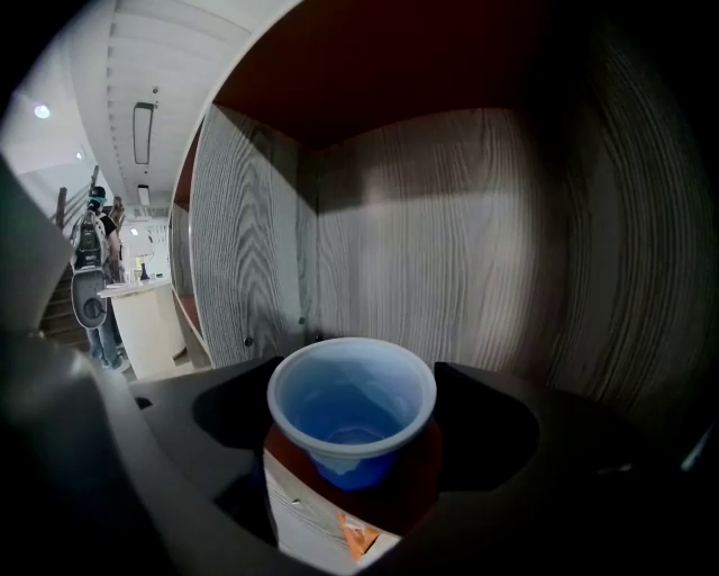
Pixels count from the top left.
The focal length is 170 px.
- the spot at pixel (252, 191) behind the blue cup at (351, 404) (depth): 2 centimetres.
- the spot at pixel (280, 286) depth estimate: 16 centimetres.
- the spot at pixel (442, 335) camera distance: 15 centimetres.
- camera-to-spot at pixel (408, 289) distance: 16 centimetres.
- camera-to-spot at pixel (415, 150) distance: 13 centimetres.
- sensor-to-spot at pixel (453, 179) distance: 12 centimetres.
